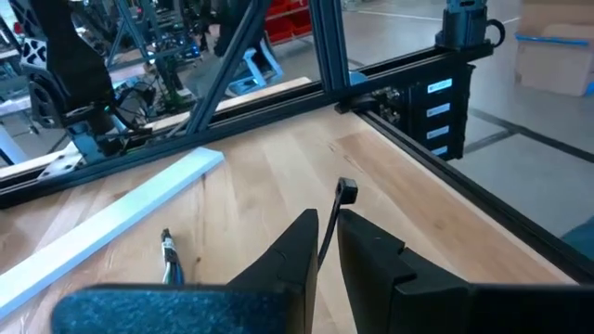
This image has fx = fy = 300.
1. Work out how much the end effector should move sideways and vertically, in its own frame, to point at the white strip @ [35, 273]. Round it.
It's 0.25 meters left and 0.13 meters down in the gripper's frame.
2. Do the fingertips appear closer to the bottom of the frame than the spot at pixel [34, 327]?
No.
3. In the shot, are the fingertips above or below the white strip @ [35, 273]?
The fingertips appear above the white strip @ [35, 273] in the shot.
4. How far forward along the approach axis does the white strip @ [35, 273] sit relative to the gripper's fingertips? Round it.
0.13 meters more.
